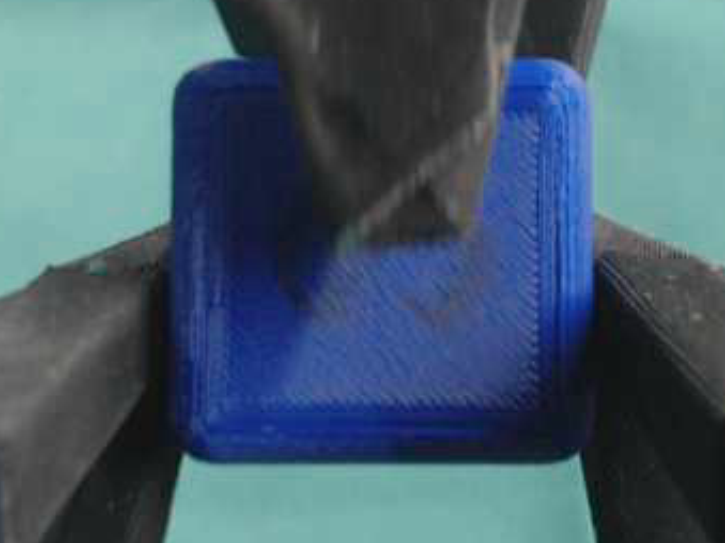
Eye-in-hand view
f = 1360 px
Comparing point (x=351, y=375) and point (x=668, y=97), the smaller distance from the camera belongs to point (x=351, y=375).
Point (x=93, y=494) is at a depth of 13.2 cm.
From where the picture was taken, point (x=467, y=499) is about 43.3 cm away.
The camera depth at point (x=247, y=518) is 42.7 cm.
Measured from the camera, point (x=721, y=358) is 11.3 cm away.
Point (x=655, y=411) has a depth from the camera of 12.5 cm.
